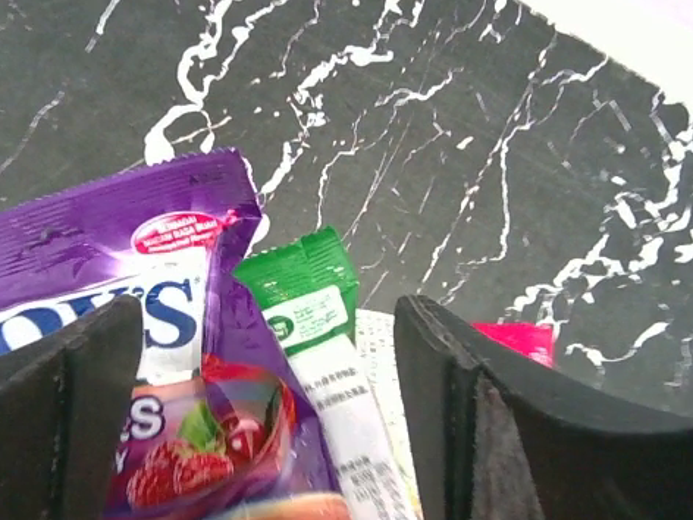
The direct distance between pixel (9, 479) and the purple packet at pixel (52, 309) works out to 8.8 centimetres.
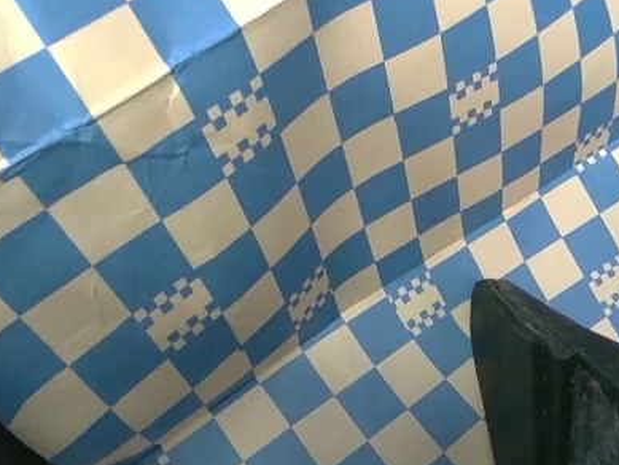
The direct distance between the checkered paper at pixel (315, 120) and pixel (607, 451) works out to 6.5 centimetres.
